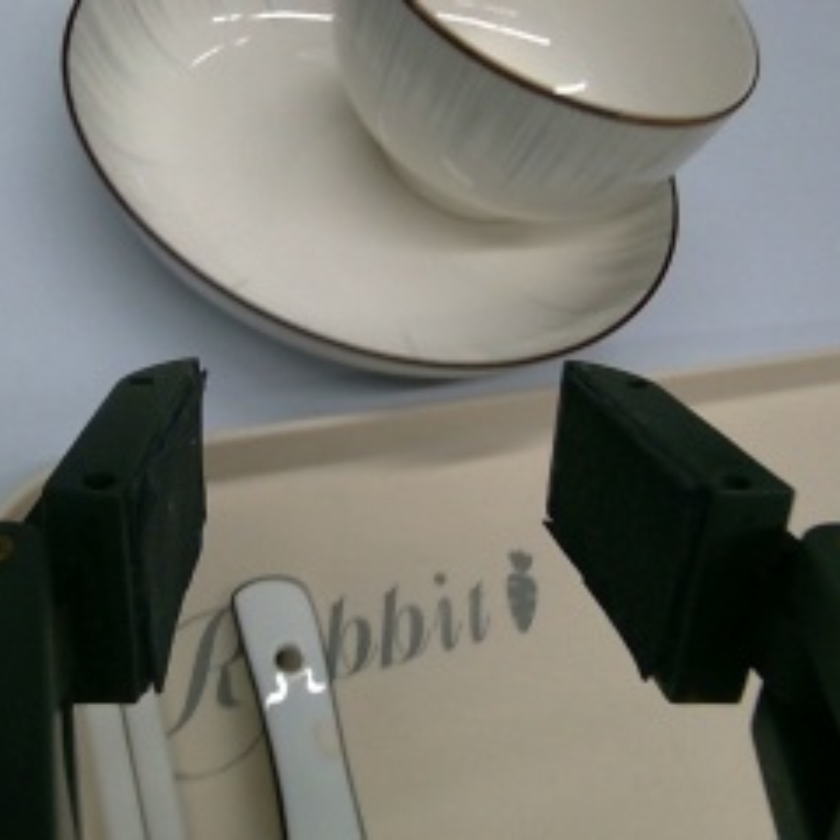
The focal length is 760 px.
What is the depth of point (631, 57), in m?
0.23
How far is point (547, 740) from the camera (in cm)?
17.1
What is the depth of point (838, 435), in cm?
24.1
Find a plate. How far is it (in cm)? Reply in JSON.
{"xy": [407, 288], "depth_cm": 21.9}
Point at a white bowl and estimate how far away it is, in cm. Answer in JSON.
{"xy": [544, 103], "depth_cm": 16.6}
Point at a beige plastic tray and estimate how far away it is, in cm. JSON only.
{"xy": [512, 736], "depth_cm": 16.9}
